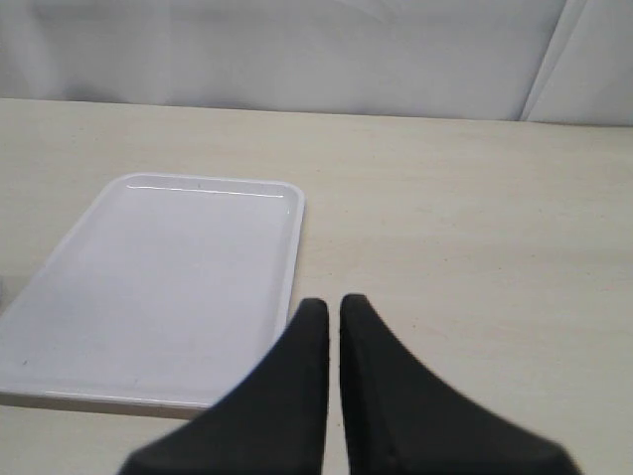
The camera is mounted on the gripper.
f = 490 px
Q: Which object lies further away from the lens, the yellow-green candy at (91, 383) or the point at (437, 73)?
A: I can't spot any yellow-green candy.
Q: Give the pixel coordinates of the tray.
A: (148, 278)
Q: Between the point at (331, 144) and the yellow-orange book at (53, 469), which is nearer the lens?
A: There isn't a yellow-orange book in this view.
